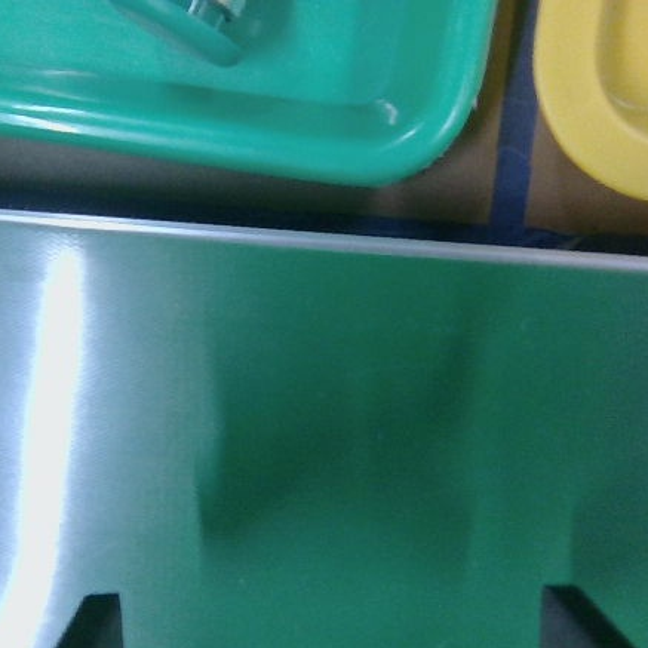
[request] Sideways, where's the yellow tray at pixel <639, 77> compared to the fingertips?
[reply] Right: 8.8 cm
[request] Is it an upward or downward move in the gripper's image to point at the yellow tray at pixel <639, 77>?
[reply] Up
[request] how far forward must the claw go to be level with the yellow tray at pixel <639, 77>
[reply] Roughly 4.3 cm
